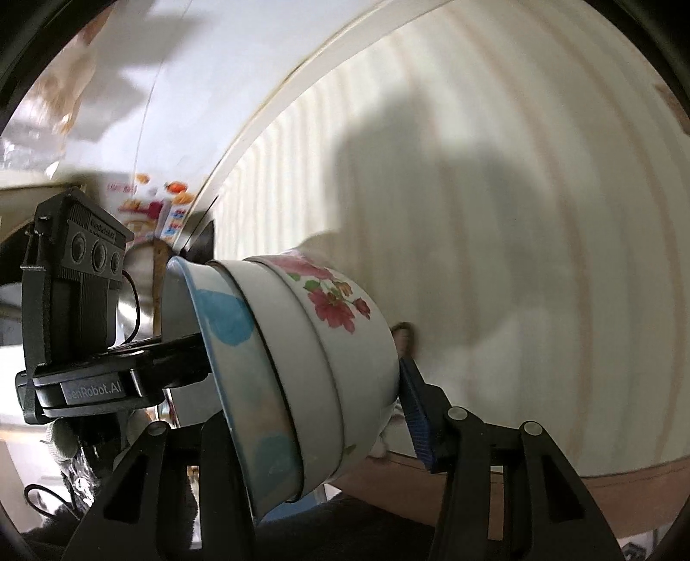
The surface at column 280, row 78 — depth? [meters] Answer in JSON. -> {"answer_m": 0.291}
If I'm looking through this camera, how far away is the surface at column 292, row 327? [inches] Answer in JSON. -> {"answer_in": 3.1}
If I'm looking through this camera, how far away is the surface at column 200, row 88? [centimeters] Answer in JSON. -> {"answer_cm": 26.9}
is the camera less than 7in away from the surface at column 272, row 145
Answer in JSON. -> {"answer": false}
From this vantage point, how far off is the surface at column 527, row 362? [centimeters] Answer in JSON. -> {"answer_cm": 14.3}
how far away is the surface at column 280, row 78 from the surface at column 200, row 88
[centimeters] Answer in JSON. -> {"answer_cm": 12.1}
